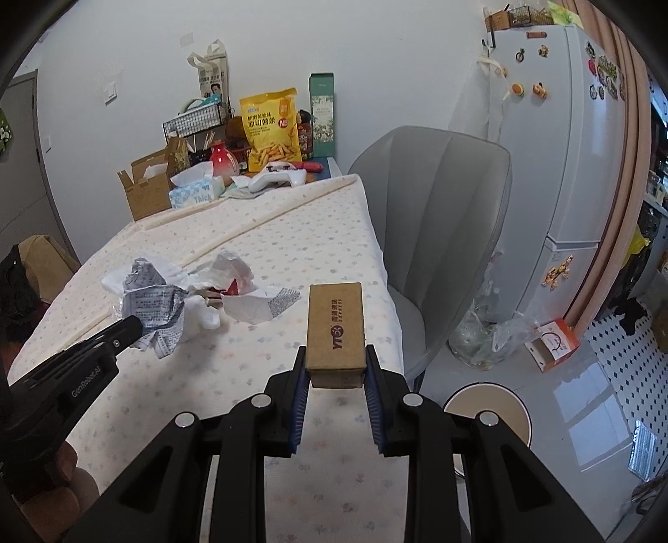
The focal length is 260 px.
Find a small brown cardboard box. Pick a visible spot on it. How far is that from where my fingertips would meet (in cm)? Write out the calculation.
Where the fingertips would meet: at (335, 357), depth ≈ 12.9 cm
Small brown cardboard box: at (335, 338), depth ≈ 10.9 cm
Ahead = object depth − fingertip depth = 10.9 − 12.9 = -2.0 cm
Right of the fingertips ≈ -0.1 cm
Down from the fingertips ≈ -1.4 cm
Total distance = √(ahead² + right² + down²) = √((-2.0)² + (-0.1)² + (-1.4)²) = 2.4 cm
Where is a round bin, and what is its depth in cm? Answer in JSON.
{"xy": [474, 398], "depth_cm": 52.0}
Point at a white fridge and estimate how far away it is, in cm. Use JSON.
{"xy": [527, 270], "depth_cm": 83.4}
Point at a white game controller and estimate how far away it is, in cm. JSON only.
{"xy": [277, 172], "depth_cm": 59.3}
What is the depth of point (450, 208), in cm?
52.3
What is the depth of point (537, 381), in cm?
84.4
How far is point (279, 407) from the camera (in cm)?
7.7
